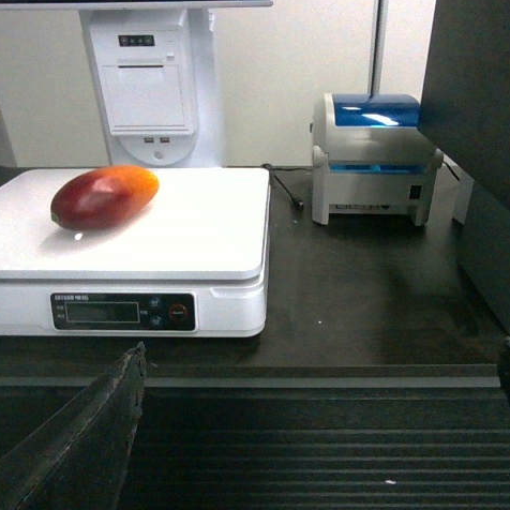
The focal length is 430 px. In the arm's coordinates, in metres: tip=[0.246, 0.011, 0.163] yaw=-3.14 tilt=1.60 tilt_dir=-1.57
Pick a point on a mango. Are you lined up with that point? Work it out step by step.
Mango: at (104, 196)
Going straight down, the gripper lands: below the picture
Gap right in the picture: about -0.180 m
Gap up in the picture: about 0.318 m
Picture right, in the arm's axes = (cos(yaw), sin(yaw)) = (cos(-3.14), sin(-3.14)) = (-1.000, -0.002)
Picture up, in the arm's axes = (-sin(yaw), cos(yaw)) = (0.002, -1.000)
Move = gap right * picture right + gap up * picture up = -0.180 * (-1.000, -0.002) + 0.318 * (0.002, -1.000) = (0.181, -0.318) m
New position = tip + move = (0.246, 0.011) + (0.181, -0.318) = (0.427, -0.307) m
Length of the move = sqrt(0.181^2 + (-0.318)^2) = 0.366 m
Lined up (within 0.02 m)? 0.366 >= 0.02, so no
